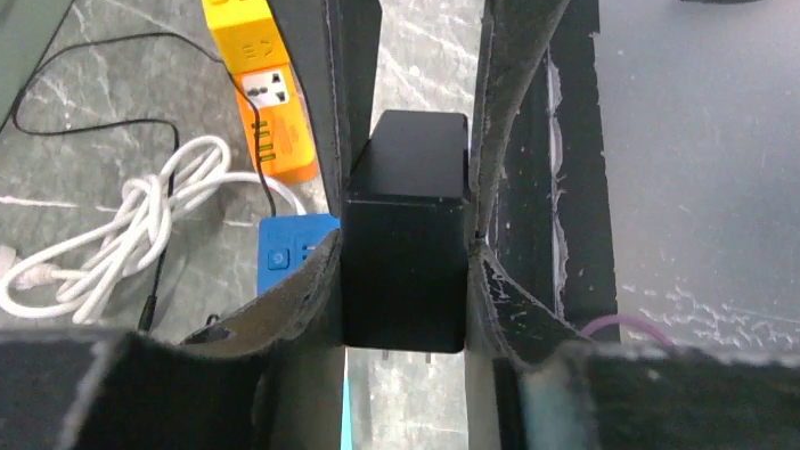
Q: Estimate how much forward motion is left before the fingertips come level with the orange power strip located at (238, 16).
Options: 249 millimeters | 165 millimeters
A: 249 millimeters
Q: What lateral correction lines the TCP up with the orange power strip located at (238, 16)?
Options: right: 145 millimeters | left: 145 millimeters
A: left: 145 millimeters
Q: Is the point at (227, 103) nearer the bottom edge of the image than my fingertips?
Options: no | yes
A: no
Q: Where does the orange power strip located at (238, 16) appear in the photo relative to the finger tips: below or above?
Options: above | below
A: above
